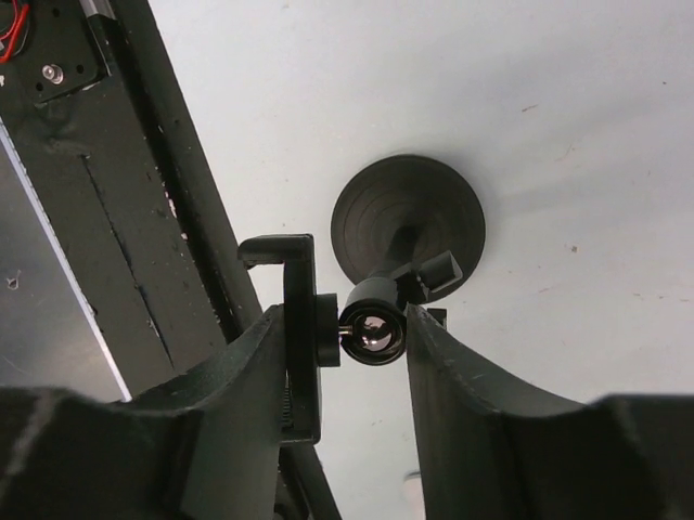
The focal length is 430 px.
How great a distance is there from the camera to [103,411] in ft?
0.137

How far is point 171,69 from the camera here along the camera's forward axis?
1.030 feet

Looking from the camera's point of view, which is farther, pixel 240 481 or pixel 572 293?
pixel 572 293

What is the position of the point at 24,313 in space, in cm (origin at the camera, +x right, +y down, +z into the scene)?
(-31.0, 4.8, 39.6)

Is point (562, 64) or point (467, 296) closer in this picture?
point (562, 64)

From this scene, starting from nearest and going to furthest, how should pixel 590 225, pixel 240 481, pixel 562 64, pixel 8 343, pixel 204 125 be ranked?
pixel 240 481 < pixel 562 64 < pixel 590 225 < pixel 204 125 < pixel 8 343

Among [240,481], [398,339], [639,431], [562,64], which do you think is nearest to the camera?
[639,431]

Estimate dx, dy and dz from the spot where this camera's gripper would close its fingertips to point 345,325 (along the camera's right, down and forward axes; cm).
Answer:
(-0.1, 0.6, 0.8)

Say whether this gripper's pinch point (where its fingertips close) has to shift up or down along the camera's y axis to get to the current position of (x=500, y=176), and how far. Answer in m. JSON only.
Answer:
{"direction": "up", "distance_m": 0.078}

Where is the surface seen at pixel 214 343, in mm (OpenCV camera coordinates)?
(-120, 71, 370)

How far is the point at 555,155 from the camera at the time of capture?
11.32 inches

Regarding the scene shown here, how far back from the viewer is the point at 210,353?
1.223ft

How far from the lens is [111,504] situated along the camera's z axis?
0.049 m

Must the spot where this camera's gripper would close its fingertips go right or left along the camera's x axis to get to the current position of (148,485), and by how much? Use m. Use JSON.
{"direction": "left", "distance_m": 0.026}

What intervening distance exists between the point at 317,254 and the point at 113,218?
0.571 ft

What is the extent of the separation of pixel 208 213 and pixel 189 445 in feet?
0.988

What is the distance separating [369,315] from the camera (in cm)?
15.7

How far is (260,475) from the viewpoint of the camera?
4.20 inches

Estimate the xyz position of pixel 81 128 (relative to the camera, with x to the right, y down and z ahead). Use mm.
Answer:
(-213, -106, 331)

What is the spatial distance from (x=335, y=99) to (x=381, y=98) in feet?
0.106

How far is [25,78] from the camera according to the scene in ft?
1.064

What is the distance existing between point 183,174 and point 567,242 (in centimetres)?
29.5

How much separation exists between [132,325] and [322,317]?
0.985 feet

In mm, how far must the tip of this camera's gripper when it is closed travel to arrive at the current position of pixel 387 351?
24

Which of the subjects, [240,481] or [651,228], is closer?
[240,481]

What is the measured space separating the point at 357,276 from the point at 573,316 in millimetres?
165

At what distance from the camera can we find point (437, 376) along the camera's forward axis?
10.2cm
